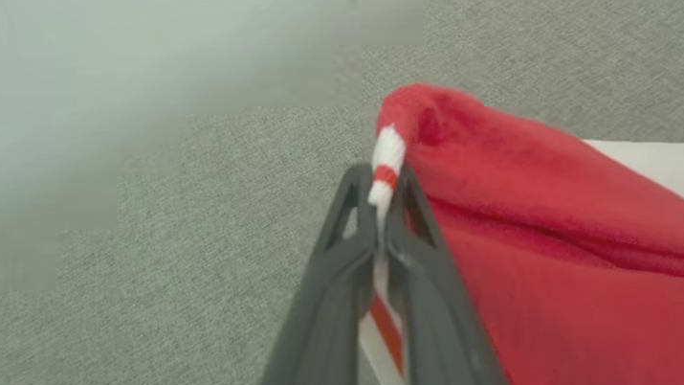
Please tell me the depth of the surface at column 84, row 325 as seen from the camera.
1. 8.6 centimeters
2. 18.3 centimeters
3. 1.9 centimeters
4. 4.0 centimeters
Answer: 2
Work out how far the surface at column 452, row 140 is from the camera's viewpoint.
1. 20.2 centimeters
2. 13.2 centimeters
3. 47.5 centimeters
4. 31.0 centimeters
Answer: 2
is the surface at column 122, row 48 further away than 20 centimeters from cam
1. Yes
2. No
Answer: 1
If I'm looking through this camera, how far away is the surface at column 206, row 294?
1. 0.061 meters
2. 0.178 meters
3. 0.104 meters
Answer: 2
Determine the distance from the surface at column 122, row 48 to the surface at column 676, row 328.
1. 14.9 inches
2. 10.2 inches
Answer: 1
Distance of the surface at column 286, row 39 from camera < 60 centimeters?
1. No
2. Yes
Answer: 2
